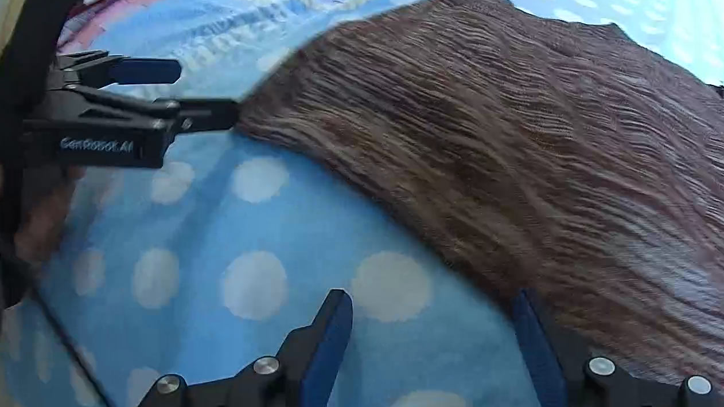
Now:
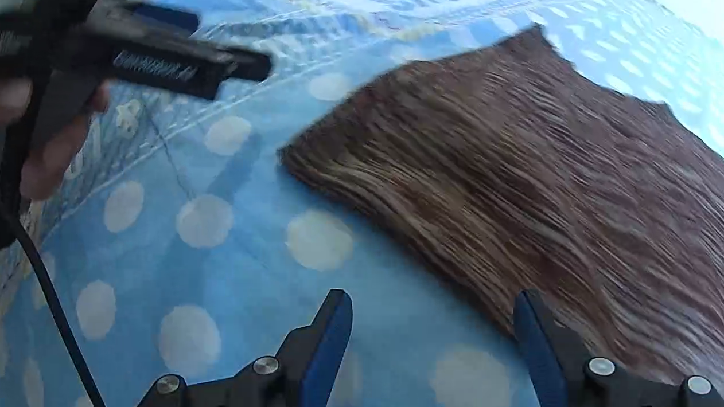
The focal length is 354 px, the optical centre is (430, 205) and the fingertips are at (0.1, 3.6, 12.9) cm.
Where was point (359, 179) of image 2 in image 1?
[293, 125]
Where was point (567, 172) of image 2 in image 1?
[493, 91]
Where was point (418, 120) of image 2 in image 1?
[343, 67]
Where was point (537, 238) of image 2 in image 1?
[452, 146]
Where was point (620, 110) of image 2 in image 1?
[561, 34]
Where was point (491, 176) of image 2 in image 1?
[411, 102]
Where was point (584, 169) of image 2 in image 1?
[512, 86]
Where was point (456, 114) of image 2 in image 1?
[380, 57]
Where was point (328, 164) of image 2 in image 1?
[266, 118]
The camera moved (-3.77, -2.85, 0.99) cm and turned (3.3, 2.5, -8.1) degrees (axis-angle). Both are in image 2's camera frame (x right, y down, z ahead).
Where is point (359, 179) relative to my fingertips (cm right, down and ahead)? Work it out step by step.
In image 1: (293, 125)
Lens distortion: too large to triangulate
Depth by eye ≈ 14.4 cm
Right of the camera = (x - centre x) × depth / focal length = (359 - 430) × 14.4 / 354 = -2.9 cm
Down from the camera = (y - centre y) × depth / focal length = (179 - 205) × 14.4 / 354 = -1.1 cm
Offset = (right, down, depth) - fingertips = (-2.9, -1.1, 14.4) - (0.1, 3.6, 12.9) = (-3.0, -4.7, 1.5) cm
If I closed now, would that point be between the fingertips? no
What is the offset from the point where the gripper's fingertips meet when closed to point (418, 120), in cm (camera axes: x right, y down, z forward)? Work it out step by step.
In image 1: (343, 67)
Lens distortion: small
Corrected for the turn = (343, 67) rotated by (-3.3, -2.5, 8.1) degrees = (347, 77)
Shift in x = 347 - 418 = -71 px
Pixels from centre = 347 - 430 = -83 px
Depth = (focal length × move right - pixels from centre × move ahead) / shift = (354 × (-3.77) - (-83) × 0.99) / (-71) = (-1334.58 - (-82.17)) / (-71) = -1252.41 / (-71) = 17.6 cm
Right of the camera ≈ -0.6 cm
Down from the camera ≈ -4.4 cm
Offset = (right, down, depth) - fingertips = (-0.6, -4.4, 17.6) - (0.1, 3.6, 12.9) = (-0.7, -8.0, 4.7) cm
If I closed now, would that point be between the fingertips? no
